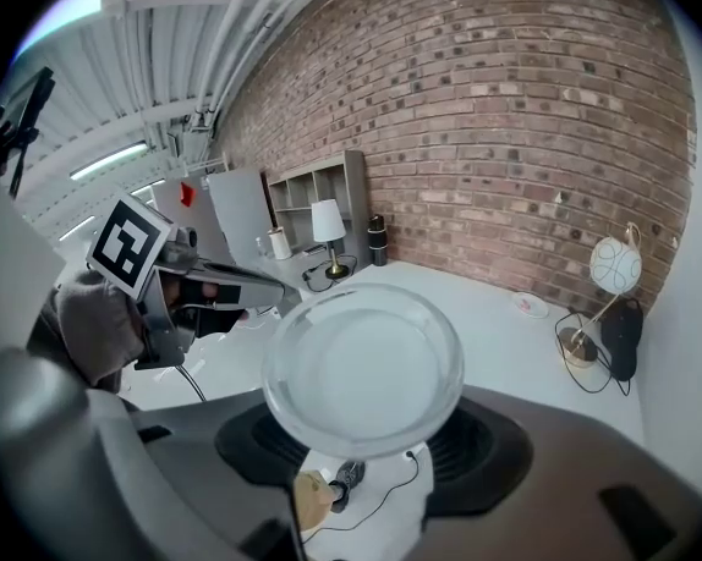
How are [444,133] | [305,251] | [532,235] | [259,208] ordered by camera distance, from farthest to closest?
[259,208] > [305,251] > [444,133] > [532,235]

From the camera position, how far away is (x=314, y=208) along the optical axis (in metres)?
0.813

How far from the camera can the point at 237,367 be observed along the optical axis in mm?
514

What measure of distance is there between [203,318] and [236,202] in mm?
1799

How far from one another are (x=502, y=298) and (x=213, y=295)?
83.3 centimetres

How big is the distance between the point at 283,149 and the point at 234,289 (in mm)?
1620

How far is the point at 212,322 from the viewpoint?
7.42 inches

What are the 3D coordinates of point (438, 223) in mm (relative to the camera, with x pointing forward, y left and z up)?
(742, -377, 257)

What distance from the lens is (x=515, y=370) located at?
33.6cm

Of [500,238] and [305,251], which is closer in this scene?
[500,238]

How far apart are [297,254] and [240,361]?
93.7cm

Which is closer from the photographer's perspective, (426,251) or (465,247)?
(465,247)

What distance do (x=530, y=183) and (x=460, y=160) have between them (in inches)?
10.44

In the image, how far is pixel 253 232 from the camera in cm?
173.1

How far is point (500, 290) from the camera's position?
2.052 feet

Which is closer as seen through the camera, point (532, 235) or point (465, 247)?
point (532, 235)

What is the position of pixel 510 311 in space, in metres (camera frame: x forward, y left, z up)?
(0.516, -0.566, -0.102)

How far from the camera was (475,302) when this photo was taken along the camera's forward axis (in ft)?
1.952

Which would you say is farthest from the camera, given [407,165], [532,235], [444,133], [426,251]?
[426,251]

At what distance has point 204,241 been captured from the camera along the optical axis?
1.356 m

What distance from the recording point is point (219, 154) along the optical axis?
2359mm

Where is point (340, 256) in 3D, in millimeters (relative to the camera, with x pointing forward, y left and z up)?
(1191, 68, 158)

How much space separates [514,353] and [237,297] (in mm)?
630
